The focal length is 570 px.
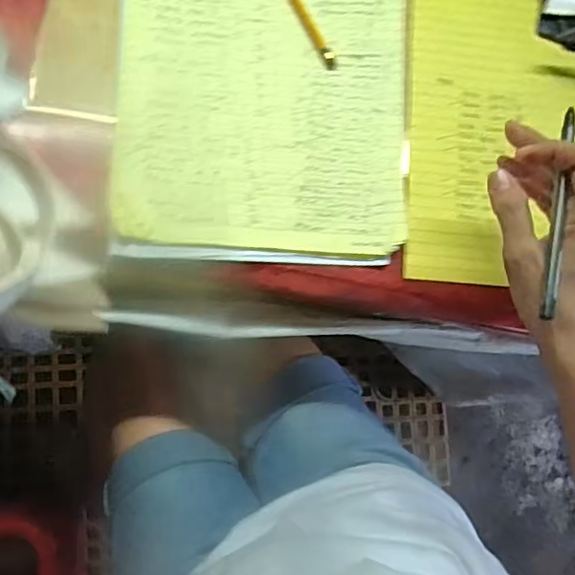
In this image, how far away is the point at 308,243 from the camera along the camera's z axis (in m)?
0.439

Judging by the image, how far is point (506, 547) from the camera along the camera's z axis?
1.078m

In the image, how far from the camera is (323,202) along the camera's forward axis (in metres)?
0.446

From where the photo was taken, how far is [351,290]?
1.498ft

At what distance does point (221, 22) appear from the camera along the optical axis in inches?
18.35

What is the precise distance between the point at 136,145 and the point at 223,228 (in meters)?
0.092

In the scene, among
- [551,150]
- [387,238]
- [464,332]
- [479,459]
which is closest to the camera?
[551,150]

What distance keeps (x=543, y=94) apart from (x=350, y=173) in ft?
0.599

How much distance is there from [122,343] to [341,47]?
574 mm

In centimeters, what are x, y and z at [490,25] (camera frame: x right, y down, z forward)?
(16.8, -21.7, 51.2)

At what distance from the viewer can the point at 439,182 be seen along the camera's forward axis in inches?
18.58

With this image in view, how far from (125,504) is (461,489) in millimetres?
838

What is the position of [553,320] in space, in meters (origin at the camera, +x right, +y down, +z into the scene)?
(0.160, 0.021, 0.358)

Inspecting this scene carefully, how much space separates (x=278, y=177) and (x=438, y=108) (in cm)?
14.6

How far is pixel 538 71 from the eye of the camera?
19.92 inches

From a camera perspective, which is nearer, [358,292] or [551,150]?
[551,150]

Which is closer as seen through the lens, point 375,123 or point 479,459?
point 375,123

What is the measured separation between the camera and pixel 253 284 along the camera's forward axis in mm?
450

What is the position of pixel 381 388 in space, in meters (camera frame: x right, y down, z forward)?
(0.186, 0.204, 1.147)

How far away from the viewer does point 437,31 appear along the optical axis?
0.501m

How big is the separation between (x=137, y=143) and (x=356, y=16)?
0.206 meters

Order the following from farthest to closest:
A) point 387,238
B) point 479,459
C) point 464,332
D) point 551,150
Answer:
point 479,459 > point 464,332 > point 387,238 > point 551,150

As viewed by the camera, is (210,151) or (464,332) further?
(464,332)
